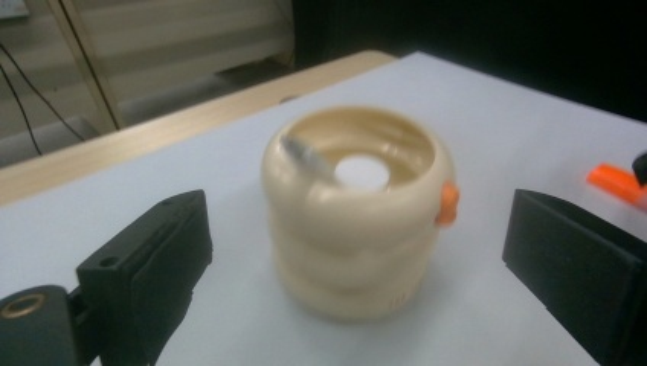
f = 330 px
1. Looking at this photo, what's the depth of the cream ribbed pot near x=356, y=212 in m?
roughly 0.143 meters
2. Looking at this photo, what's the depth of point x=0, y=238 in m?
roughly 0.241 meters
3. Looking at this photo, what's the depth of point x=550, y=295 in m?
roughly 0.080 meters
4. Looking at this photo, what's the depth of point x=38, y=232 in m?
roughly 0.246 meters
